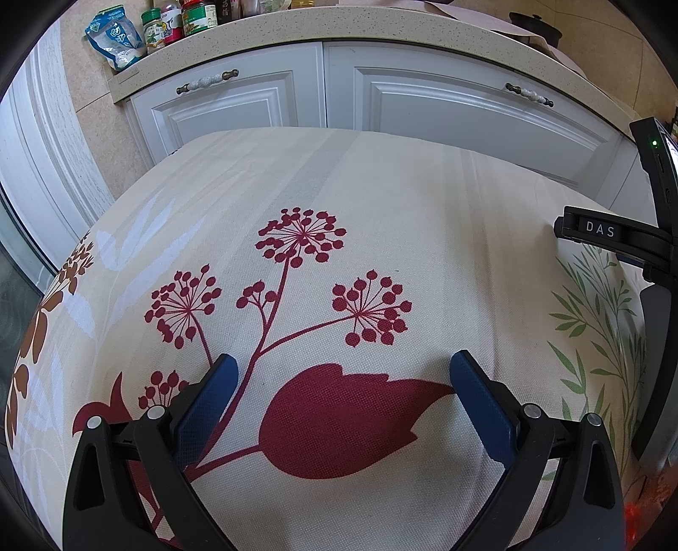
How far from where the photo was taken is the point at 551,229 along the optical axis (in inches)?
6.48

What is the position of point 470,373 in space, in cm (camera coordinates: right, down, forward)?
(4.9, 3.4, 8.7)

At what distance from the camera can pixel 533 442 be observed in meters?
0.048

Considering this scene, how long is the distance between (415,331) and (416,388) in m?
0.027

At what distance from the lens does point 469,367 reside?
0.089 meters

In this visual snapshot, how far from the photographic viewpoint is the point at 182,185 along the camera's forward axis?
0.211 meters

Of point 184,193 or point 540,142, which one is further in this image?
point 540,142

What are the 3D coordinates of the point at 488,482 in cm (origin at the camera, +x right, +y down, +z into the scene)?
(6.2, 8.4, 7.3)

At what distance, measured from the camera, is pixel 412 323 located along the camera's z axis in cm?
12.1

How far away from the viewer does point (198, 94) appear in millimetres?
312

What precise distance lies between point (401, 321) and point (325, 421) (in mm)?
58

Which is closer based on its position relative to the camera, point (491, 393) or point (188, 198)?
point (491, 393)

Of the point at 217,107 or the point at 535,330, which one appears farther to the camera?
the point at 217,107

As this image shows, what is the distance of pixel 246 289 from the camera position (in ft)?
0.441

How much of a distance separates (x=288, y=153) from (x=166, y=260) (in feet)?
0.509

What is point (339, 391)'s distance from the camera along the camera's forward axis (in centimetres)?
10.3

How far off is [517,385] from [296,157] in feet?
0.814

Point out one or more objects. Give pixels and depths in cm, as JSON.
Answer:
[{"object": "table", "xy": [445, 204], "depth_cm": 17.7}]
